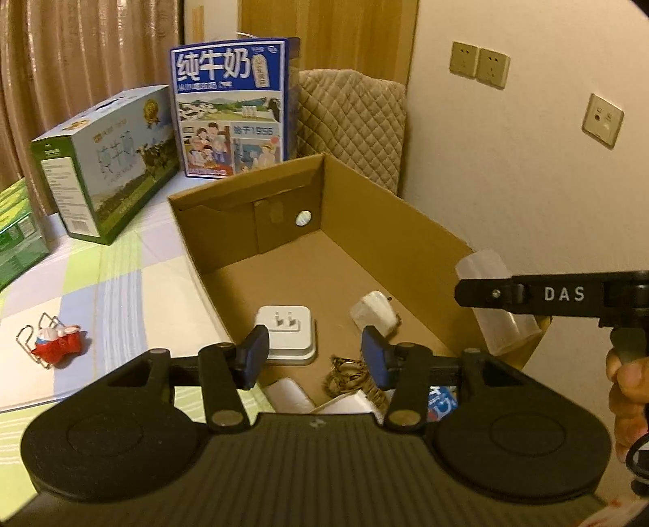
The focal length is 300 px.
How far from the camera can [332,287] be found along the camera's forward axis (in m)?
0.39

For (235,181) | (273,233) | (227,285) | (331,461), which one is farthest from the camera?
(273,233)

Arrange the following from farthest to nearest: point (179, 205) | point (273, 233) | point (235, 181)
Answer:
point (273, 233)
point (235, 181)
point (179, 205)

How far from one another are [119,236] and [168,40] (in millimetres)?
1089

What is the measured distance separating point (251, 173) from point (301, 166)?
6.9 cm

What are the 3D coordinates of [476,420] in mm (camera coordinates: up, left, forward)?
(-36, -36, 54)

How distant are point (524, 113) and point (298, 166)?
0.56m

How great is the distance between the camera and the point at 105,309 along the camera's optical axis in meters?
0.33

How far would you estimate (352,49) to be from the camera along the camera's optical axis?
0.61 m

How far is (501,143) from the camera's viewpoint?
0.60 metres

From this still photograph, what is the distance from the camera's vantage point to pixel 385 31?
2.023 ft

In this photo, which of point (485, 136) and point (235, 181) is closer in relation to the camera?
point (235, 181)

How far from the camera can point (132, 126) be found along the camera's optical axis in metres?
0.42

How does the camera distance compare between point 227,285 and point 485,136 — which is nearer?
point 227,285

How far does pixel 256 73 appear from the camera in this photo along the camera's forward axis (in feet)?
1.41

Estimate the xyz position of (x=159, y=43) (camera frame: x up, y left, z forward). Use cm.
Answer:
(95.4, 70.0, 95.5)

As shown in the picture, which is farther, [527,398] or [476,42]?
[476,42]

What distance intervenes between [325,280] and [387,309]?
11.1 centimetres

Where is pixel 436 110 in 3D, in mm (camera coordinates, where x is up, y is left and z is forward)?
(411, -334, 726)

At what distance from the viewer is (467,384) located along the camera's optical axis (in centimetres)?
7.2

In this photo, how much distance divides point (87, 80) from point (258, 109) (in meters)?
1.06

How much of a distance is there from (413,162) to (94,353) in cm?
92.3

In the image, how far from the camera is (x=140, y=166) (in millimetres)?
470
